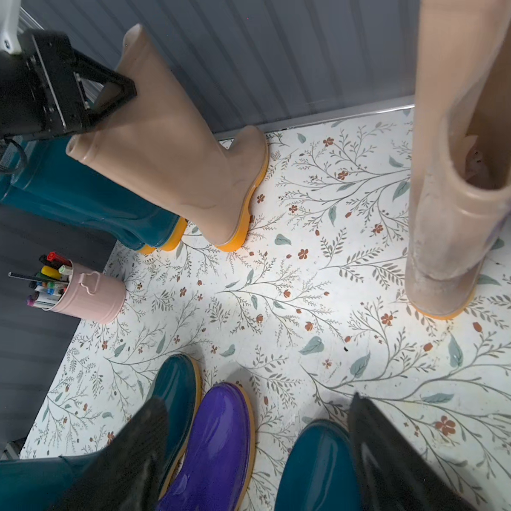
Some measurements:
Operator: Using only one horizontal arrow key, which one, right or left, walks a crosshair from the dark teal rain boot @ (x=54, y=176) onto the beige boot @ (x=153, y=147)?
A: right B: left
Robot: A: right
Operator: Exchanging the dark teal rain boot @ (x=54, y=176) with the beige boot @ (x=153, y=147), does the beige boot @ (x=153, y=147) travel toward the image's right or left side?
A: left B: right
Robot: A: left
